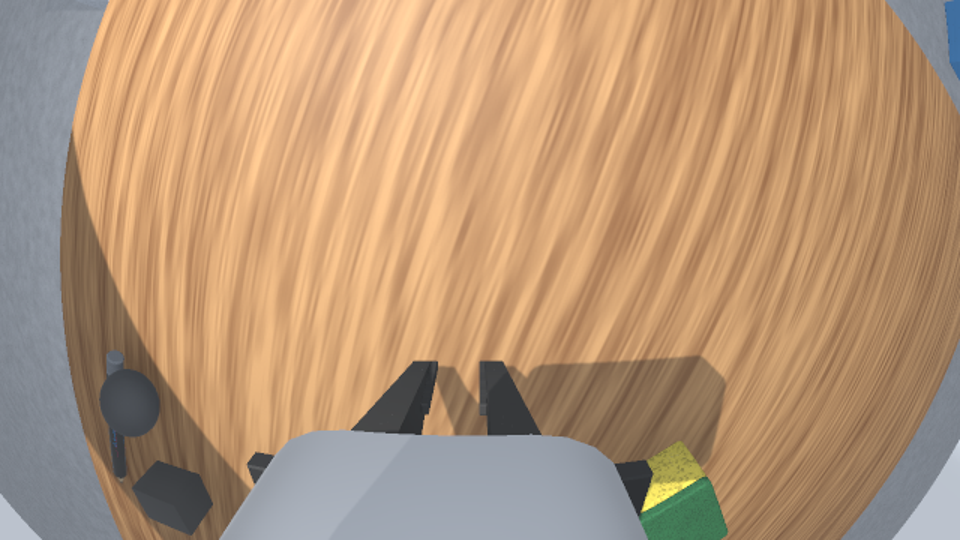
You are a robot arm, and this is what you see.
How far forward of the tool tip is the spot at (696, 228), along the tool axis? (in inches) 0.7 in.
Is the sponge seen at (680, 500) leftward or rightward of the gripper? Right.
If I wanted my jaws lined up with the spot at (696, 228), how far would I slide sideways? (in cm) Right by 10.3 cm.
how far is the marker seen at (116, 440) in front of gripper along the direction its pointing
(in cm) 0.6 cm.
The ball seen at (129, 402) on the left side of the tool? Yes.
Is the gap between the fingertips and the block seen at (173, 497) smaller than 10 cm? No.
